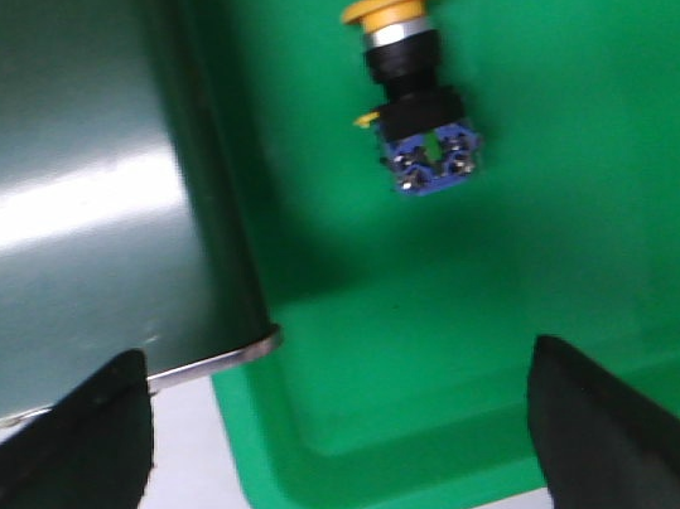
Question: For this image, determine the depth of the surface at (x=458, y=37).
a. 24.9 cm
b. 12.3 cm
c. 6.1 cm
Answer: a

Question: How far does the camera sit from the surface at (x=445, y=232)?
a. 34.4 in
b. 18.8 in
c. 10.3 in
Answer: c

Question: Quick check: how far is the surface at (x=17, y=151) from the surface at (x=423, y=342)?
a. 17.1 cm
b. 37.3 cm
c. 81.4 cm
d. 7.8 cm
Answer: a

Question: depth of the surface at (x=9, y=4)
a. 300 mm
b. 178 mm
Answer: b

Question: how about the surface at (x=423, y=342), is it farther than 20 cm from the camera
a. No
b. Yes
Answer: b

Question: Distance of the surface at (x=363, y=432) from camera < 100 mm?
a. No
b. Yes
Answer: a

